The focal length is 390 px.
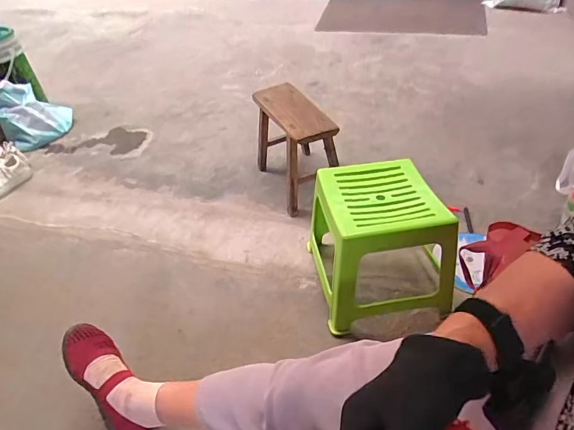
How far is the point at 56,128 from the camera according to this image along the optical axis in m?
1.735

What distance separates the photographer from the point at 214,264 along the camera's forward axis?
3.641ft

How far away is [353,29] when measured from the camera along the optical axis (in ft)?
7.057

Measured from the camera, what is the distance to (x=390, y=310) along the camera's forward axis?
894 mm

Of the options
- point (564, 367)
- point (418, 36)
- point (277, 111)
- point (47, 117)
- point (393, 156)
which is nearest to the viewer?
point (564, 367)

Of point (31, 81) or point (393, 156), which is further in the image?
point (31, 81)

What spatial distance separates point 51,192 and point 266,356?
3.495 ft

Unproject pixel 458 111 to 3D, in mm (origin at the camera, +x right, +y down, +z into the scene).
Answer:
(683, -411, 1507)

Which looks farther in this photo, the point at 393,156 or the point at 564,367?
the point at 393,156

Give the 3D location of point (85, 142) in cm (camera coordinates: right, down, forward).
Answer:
(-82.6, -30.0, 165.8)

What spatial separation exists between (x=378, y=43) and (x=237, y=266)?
147.5 centimetres

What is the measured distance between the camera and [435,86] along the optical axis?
163.3cm

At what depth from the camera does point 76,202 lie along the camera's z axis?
1.411m

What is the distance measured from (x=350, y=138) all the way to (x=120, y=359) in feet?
3.755

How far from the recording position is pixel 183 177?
1437 mm

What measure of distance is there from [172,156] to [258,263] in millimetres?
689

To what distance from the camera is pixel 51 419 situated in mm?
826

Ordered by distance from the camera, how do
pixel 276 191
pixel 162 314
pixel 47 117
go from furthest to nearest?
pixel 47 117
pixel 276 191
pixel 162 314

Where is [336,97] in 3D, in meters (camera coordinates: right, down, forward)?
(0.223, -0.523, 1.719)

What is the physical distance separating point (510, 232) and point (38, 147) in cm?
176.3

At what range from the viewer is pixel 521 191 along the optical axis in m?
1.245

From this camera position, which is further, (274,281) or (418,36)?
(418,36)

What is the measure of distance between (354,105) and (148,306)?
1.176 metres
